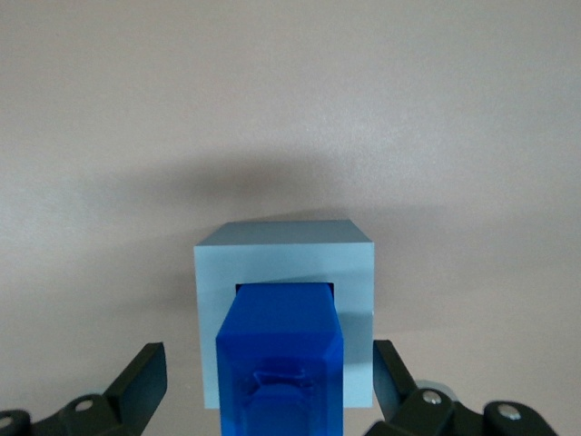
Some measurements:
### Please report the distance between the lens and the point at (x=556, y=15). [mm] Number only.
244

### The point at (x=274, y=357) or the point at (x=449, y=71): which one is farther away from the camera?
point at (x=449, y=71)

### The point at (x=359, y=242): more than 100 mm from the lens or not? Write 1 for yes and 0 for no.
1

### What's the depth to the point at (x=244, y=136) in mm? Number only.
253

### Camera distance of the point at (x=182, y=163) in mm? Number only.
255

